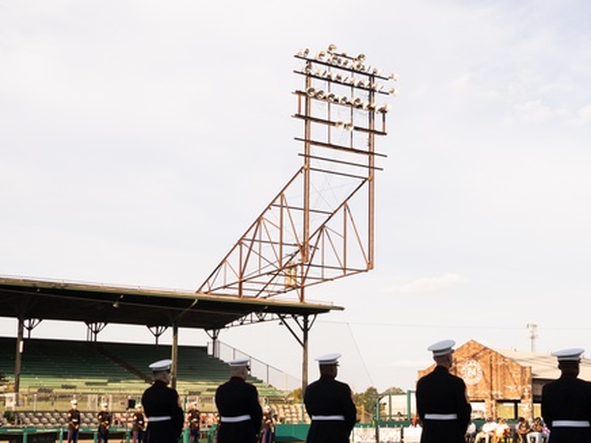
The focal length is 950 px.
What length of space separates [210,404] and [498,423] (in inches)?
611

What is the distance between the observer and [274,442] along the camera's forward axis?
43.1 metres

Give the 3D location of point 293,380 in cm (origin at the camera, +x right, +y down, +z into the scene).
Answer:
(-9, 847, 5065)

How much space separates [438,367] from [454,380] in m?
0.21

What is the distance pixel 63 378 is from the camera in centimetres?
4866

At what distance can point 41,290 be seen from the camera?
44747 millimetres

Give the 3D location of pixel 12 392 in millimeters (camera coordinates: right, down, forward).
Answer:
(-12467, 7570, 42438)

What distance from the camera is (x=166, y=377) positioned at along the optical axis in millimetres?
11912

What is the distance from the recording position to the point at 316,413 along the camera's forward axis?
10688mm

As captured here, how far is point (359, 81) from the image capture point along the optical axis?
5224 centimetres

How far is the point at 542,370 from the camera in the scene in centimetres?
5856

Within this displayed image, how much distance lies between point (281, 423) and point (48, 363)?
12.9 m

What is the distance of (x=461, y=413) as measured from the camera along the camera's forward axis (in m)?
9.69

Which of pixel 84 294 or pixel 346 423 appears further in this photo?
pixel 84 294

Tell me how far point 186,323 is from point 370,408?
1204cm

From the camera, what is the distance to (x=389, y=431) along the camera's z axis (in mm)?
40872

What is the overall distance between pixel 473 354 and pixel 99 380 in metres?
24.4

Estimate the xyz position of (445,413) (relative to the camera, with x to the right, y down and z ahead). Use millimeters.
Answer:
(1547, 1987, 9729)

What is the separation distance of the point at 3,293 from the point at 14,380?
13.6 ft
